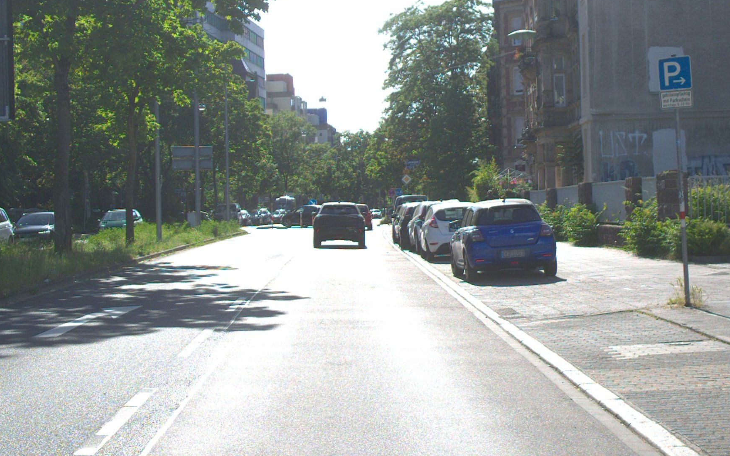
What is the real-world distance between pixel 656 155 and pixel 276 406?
4564 centimetres

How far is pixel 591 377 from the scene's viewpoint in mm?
12874

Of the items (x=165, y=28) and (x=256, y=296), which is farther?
(x=165, y=28)

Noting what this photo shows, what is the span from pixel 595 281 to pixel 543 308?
5.13 metres

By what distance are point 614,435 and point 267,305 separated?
11943 mm

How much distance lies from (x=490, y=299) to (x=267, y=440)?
14.1 metres

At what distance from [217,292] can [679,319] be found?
9.31 metres

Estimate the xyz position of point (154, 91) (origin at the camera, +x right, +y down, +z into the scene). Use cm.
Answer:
(-626, -403, 4286)

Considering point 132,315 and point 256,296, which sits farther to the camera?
point 256,296

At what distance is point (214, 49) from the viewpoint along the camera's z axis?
36.0 meters

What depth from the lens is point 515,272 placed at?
29471 millimetres

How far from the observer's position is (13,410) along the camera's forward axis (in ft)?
34.4

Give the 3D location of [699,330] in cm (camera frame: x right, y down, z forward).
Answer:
(374, 114, 1616)

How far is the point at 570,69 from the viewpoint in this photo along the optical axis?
6202cm

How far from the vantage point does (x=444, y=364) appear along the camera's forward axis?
1373 cm

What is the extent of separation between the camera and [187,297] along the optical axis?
2289 centimetres

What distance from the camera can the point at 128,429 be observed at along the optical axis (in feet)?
31.4

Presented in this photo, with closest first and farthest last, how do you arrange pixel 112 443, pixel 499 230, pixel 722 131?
1. pixel 112 443
2. pixel 499 230
3. pixel 722 131

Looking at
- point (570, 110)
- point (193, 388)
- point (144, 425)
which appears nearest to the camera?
point (144, 425)

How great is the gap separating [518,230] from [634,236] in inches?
395

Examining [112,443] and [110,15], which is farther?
[110,15]

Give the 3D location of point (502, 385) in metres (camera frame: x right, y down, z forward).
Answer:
(1.16, 1.32, 12.19)

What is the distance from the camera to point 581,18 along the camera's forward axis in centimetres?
5973
